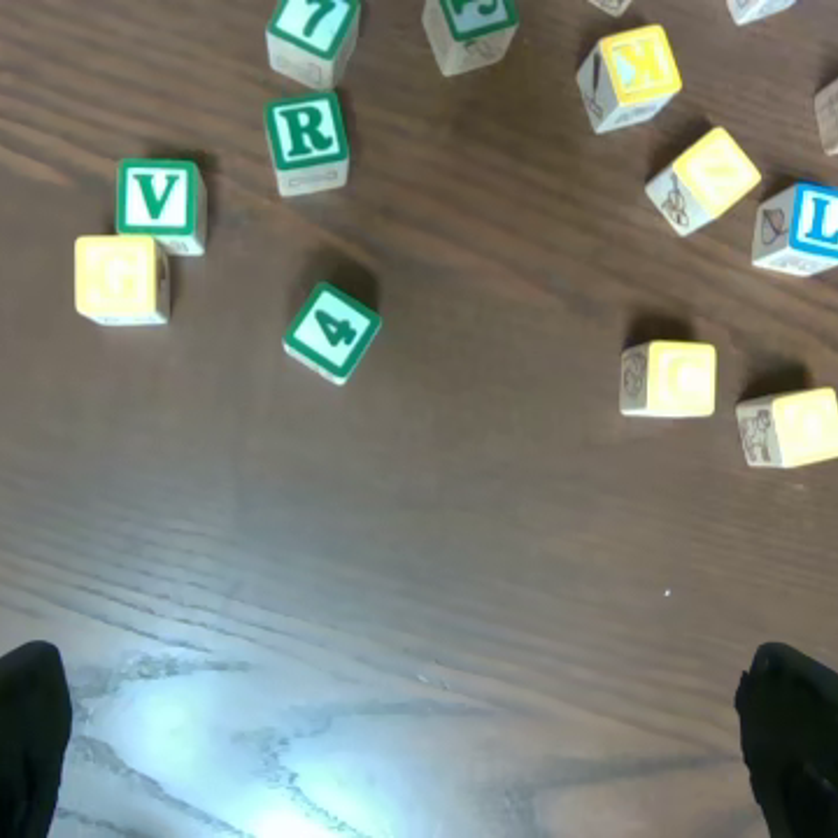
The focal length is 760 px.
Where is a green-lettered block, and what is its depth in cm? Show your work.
Position in the image: (329, 336)
Edges: (310, 365), (353, 299)
Size in pixels = sqrt((353 - 310)^2 + (365 - 299)^2) = 79 px
Actual size ≈ 3.1 cm
Distance = focal length * actual size / size in pixels = 760 * 3.1 / 79 = 29.8 cm
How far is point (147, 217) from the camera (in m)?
0.29
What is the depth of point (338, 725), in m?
0.33
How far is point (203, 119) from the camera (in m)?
0.33
